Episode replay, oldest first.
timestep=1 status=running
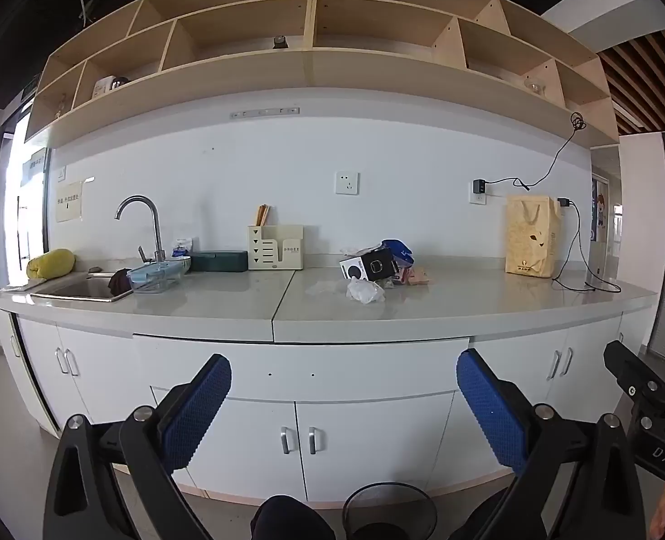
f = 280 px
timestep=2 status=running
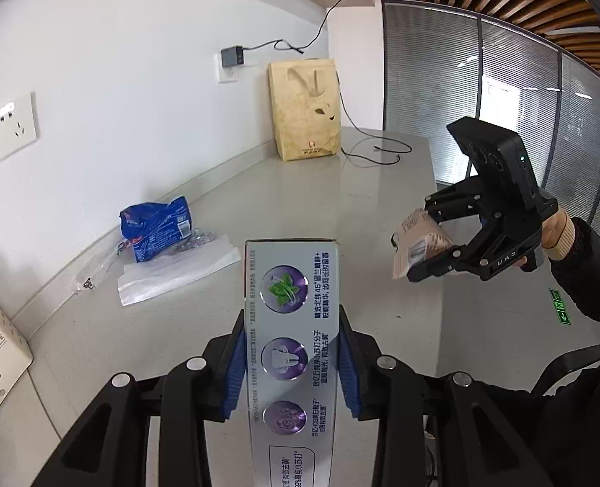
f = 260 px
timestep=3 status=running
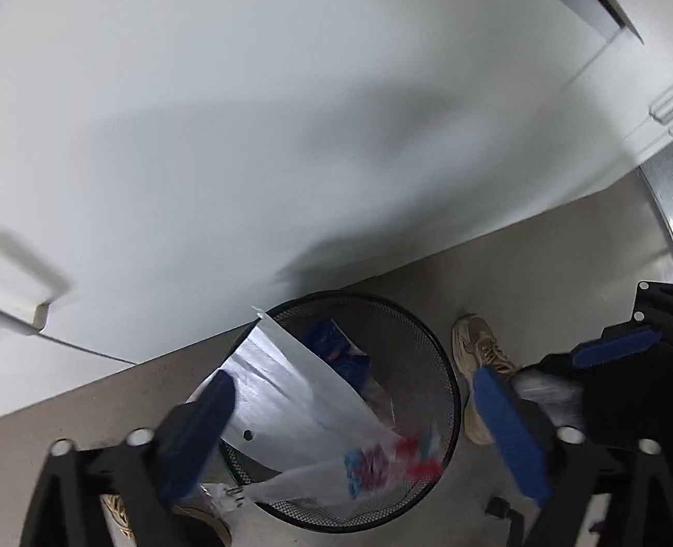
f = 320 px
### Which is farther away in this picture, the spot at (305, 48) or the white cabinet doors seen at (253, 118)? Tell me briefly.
the white cabinet doors seen at (253, 118)

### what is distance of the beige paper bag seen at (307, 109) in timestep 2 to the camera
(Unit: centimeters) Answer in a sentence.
It's about 74.1 cm away.

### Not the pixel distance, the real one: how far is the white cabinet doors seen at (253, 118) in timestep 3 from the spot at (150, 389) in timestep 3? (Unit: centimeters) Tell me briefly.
Around 49.2 cm, point to point.

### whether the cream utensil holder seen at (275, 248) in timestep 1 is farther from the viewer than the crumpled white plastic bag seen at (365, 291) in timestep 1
Yes.

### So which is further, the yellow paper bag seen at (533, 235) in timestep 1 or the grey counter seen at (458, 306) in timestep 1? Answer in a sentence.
The yellow paper bag is further away.

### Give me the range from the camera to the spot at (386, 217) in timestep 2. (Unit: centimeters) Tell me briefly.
51.4 cm, roughly.

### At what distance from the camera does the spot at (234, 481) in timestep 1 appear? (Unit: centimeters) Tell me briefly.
Depth: 66.2 cm.

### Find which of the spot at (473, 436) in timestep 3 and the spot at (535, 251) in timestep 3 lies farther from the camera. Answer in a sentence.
The spot at (535, 251) in timestep 3 sits farther back.

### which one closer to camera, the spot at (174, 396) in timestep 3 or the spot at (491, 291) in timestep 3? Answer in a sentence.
The spot at (174, 396) in timestep 3 is nearer.

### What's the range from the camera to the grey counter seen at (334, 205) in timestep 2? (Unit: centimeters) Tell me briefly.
Somewhere near 56.1 cm.

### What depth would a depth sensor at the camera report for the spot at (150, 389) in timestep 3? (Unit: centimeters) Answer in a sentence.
I'd estimate 43.6 cm.

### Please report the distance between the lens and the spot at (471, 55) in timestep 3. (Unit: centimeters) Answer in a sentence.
Its depth is about 11.5 cm.

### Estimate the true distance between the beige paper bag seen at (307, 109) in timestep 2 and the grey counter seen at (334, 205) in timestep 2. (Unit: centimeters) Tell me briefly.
Around 38.9 cm, point to point.

